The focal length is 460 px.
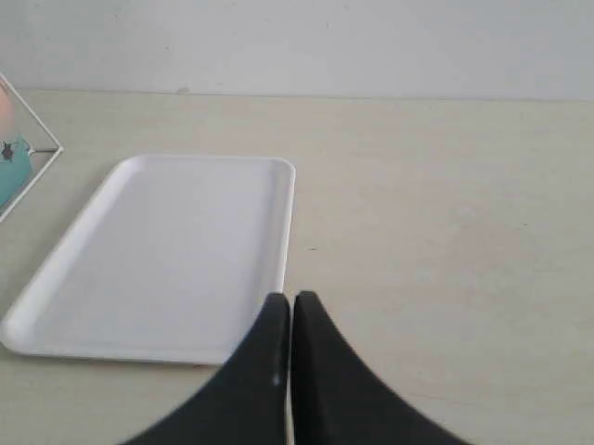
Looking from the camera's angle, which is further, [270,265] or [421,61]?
[421,61]

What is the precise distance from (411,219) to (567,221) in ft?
0.462

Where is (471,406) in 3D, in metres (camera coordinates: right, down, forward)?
(0.107, 0.123, 0.280)

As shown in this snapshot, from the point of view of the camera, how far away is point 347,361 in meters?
0.084

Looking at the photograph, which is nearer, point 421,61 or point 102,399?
point 102,399

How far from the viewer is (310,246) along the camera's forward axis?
0.399 metres

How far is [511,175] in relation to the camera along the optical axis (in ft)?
1.597

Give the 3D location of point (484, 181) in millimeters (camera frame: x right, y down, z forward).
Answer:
(197, -23, 479)

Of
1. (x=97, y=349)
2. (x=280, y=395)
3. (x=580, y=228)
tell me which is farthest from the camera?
(x=580, y=228)

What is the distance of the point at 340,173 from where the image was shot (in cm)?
49.4

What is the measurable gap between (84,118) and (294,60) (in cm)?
29.2

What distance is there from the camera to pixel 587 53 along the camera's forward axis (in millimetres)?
591

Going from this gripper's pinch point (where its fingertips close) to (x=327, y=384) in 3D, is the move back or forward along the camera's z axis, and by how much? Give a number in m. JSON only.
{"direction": "back", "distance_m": 0.045}

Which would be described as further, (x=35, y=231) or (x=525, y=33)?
(x=525, y=33)

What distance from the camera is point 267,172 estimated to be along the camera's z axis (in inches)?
19.40

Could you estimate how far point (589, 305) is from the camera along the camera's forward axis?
342mm

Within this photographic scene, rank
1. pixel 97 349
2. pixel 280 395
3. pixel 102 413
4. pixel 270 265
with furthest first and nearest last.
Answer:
pixel 270 265
pixel 97 349
pixel 102 413
pixel 280 395

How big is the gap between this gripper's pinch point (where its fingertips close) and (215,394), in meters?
0.050

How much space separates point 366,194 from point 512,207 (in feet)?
0.456

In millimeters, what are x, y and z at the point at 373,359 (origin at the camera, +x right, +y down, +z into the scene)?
(52, 104, 307)

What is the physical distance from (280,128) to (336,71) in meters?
0.128

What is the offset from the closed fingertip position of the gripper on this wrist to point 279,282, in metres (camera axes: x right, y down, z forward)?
(-0.011, 0.029, 0.233)

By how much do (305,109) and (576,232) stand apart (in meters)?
0.357

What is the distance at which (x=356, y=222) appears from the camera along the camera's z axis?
42.5 centimetres

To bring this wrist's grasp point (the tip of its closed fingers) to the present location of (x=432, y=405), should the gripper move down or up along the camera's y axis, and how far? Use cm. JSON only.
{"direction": "down", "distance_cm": 9.1}

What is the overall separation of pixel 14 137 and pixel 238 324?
1.104 feet

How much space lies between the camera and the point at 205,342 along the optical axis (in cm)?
31.9
